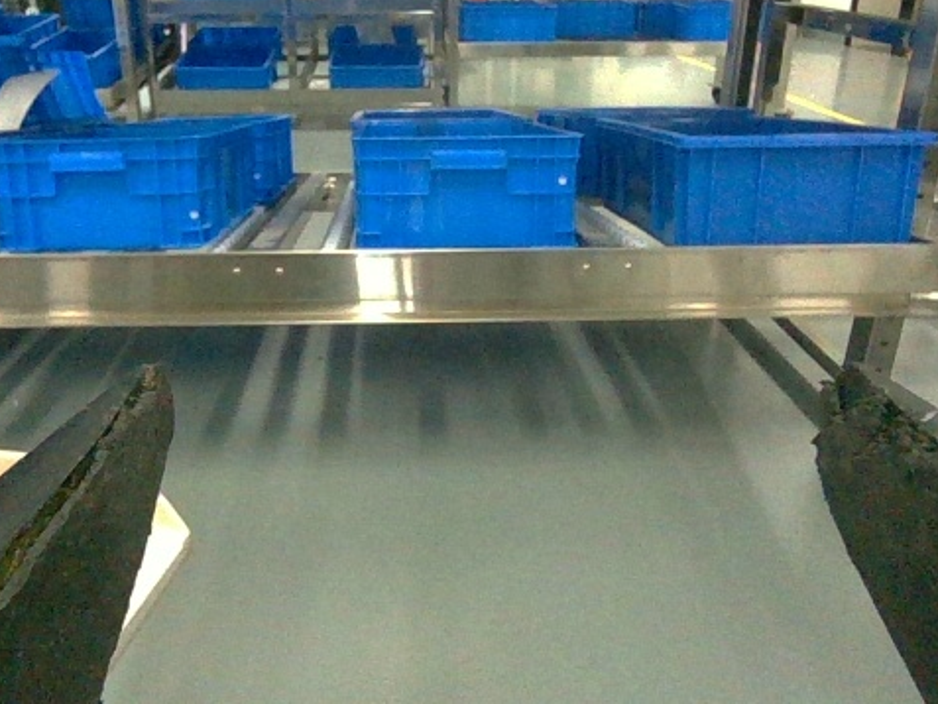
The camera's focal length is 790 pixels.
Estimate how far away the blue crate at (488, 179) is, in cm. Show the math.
Physical span ≈ 30.4 cm
Endpoints: (356, 179), (573, 179)
Span in pixels = 573 - 356 = 217 px
Depth = focal length · physical span / span in pixels = 790 · 30.4 / 217 = 110.7 cm
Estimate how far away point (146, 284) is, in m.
1.089
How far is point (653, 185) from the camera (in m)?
1.208
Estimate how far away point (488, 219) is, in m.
1.122
